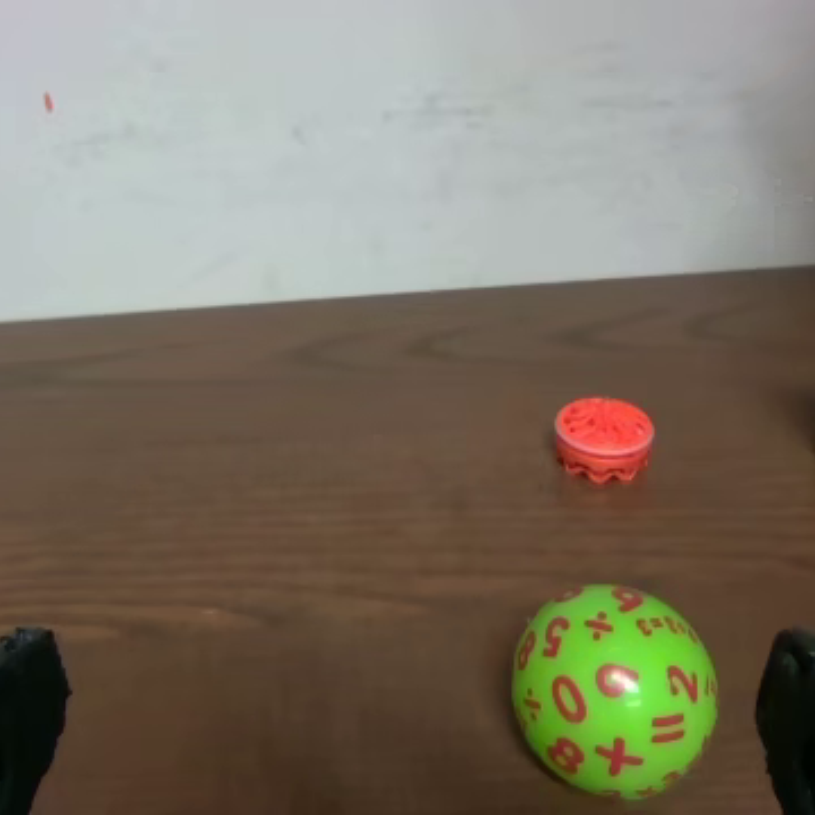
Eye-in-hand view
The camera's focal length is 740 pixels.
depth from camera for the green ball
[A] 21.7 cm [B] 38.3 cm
A
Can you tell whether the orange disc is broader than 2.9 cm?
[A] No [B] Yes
B
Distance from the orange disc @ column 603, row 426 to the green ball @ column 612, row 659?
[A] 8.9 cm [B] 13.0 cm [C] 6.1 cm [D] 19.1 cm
D
